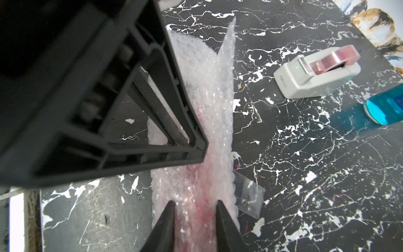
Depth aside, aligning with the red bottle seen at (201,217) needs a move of 3 mm to the right and 8 mm down.
